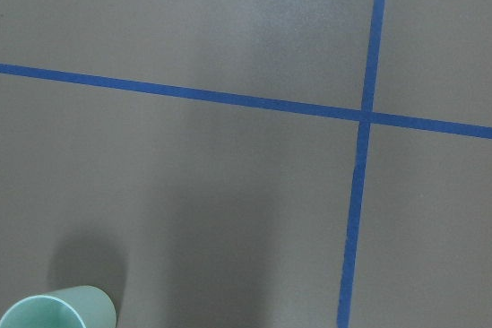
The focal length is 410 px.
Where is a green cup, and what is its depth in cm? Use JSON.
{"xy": [78, 314], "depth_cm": 30.1}
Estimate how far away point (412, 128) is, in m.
0.366
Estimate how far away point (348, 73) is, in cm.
38.1
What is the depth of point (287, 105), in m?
0.385
